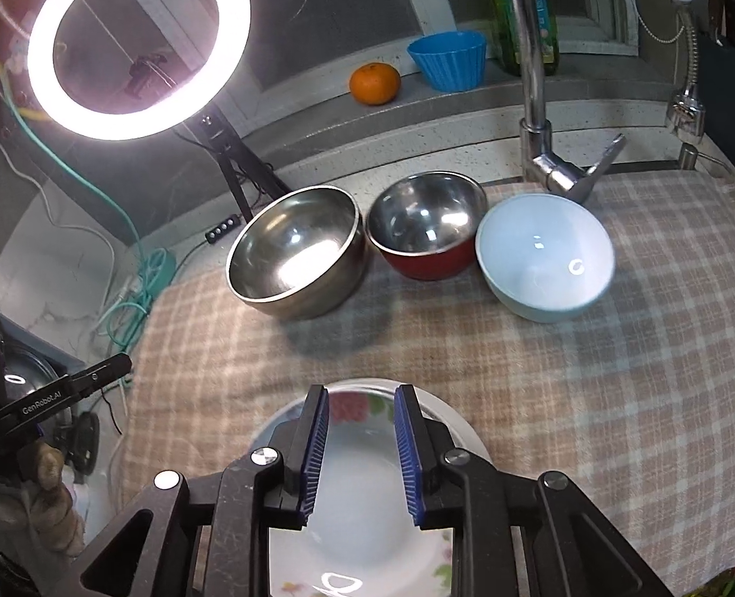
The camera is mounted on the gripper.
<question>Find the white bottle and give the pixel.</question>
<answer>I can't see the white bottle here.</answer>
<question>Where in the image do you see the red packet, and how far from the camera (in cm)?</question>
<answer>This photo doesn't show any red packet.</answer>
